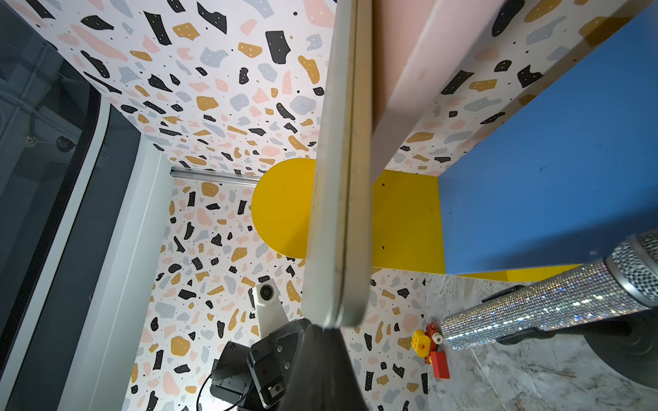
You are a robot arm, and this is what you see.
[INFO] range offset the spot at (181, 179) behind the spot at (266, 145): 0.209 m
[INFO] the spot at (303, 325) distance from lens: 0.275 m
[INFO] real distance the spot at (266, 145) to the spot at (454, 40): 0.651 m
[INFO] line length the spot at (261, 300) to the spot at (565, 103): 0.447 m
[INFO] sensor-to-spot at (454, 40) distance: 0.050 m
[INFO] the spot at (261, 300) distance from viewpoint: 0.337 m
